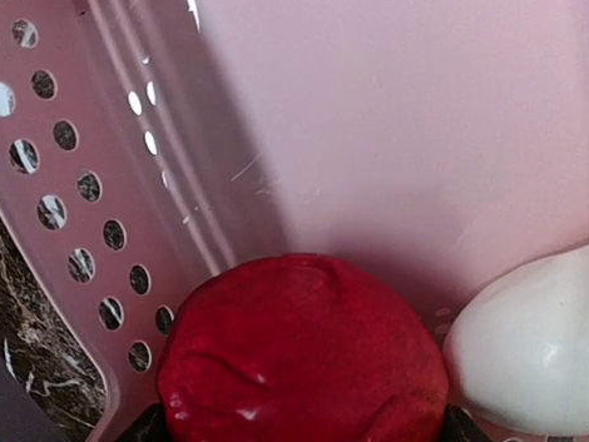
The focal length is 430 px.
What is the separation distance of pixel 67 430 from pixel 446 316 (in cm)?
10.7

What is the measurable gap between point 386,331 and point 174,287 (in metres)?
0.065

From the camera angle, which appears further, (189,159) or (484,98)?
(189,159)

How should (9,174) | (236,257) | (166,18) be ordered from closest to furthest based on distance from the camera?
1. (9,174)
2. (166,18)
3. (236,257)

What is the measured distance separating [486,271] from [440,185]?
0.030 metres

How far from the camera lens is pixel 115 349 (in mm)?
98

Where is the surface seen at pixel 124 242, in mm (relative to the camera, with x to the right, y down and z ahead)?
(-46, 6, 110)

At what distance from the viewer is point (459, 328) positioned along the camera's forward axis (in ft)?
0.323

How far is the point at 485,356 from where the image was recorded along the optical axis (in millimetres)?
89

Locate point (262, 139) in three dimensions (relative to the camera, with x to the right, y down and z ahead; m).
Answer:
(-0.008, -0.021, 0.112)

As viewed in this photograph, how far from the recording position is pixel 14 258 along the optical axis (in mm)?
78

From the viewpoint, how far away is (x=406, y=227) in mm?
114

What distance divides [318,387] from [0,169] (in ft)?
0.266

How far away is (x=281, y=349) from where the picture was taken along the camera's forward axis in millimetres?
83

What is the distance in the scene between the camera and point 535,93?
9.2 centimetres

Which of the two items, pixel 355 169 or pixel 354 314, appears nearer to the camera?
pixel 354 314

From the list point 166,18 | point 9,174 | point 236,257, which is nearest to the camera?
point 9,174

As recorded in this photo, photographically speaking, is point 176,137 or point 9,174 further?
point 176,137

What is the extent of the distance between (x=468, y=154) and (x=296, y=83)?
0.047 meters

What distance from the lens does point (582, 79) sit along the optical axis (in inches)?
3.46

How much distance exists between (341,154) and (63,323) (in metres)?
0.080

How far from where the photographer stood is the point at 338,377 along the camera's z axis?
0.265ft

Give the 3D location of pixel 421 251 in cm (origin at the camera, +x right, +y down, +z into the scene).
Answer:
(3.5, 0.8, 11.6)
